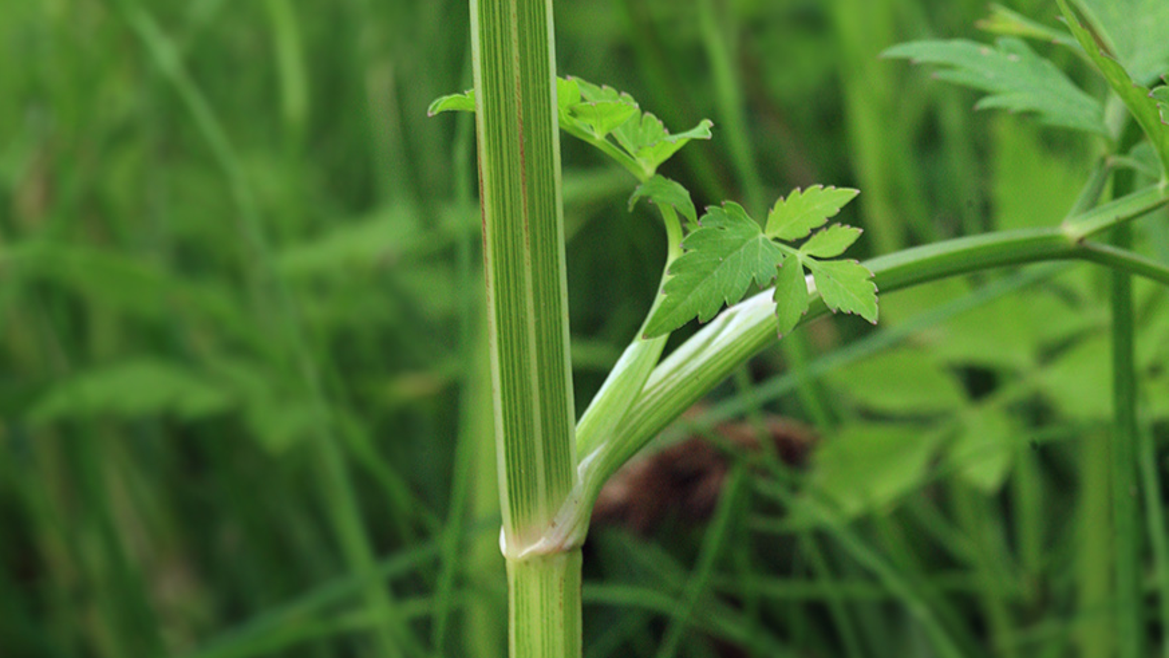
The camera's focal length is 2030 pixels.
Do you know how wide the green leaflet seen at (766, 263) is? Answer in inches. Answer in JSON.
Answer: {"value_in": 0.7}
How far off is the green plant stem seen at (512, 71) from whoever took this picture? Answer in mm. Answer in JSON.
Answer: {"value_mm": 266}
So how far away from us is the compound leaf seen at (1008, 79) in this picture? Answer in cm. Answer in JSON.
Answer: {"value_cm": 30.5}
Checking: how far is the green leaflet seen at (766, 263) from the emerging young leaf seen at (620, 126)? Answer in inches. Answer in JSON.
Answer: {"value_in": 1.1}
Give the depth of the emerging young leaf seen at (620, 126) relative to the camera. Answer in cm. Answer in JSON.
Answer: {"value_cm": 28.0}
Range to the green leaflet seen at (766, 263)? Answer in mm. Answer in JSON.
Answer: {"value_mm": 268}
